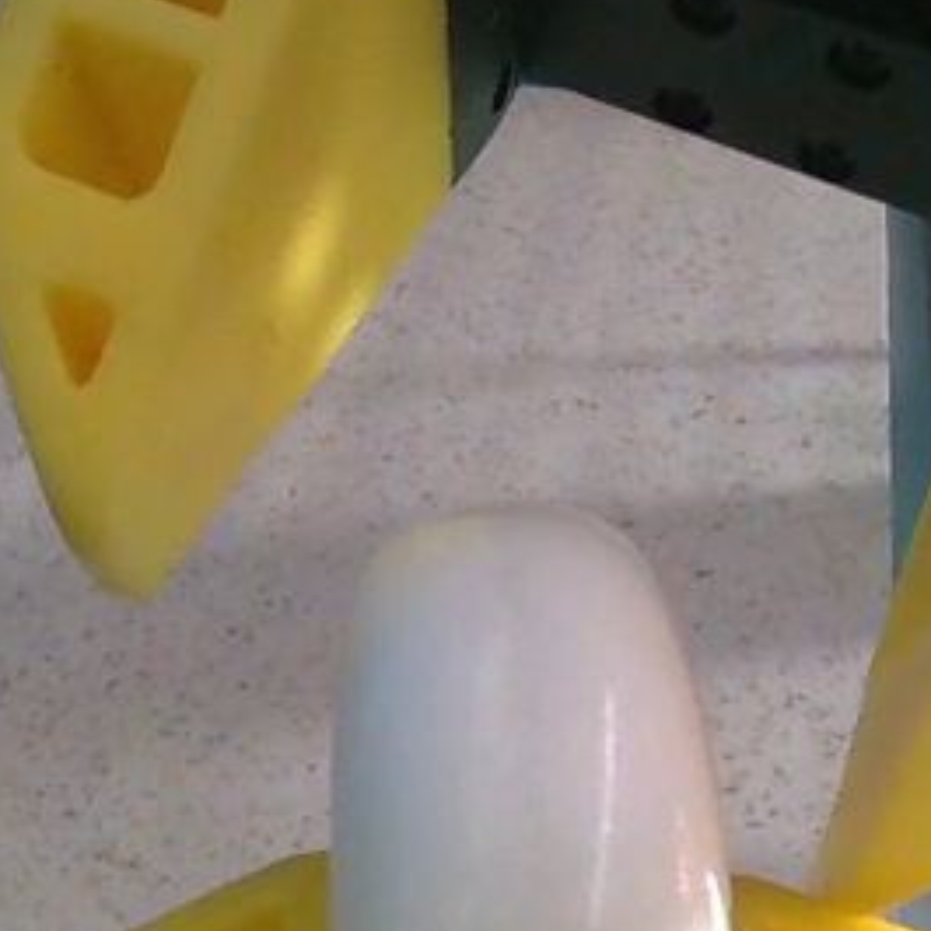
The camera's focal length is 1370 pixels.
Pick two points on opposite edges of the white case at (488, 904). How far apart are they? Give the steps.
True span ≈ 1.9 cm
Edges: (330, 912), (728, 893)
Apparent span = sqrt((728 - 330)^2 + (912 - 893)^2) = 398 px
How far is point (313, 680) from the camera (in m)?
0.391
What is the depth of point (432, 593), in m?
0.069
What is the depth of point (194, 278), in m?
0.087
